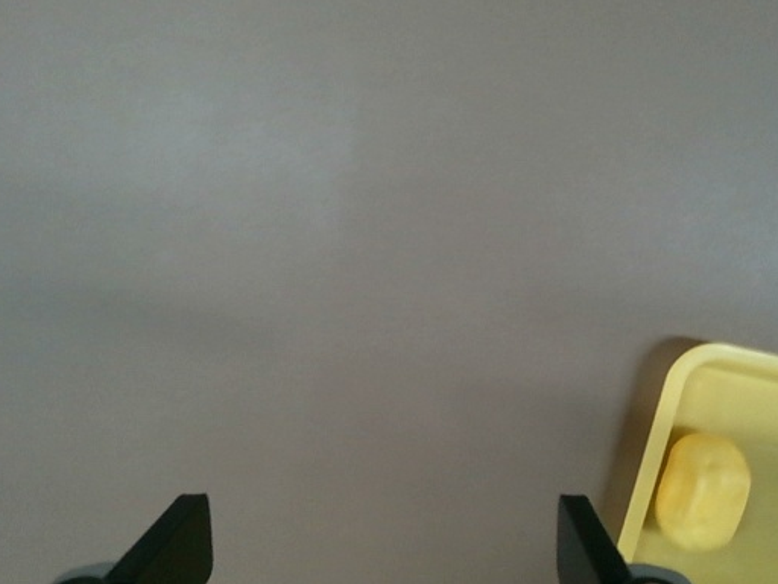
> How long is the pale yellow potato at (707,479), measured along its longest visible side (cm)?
9.3
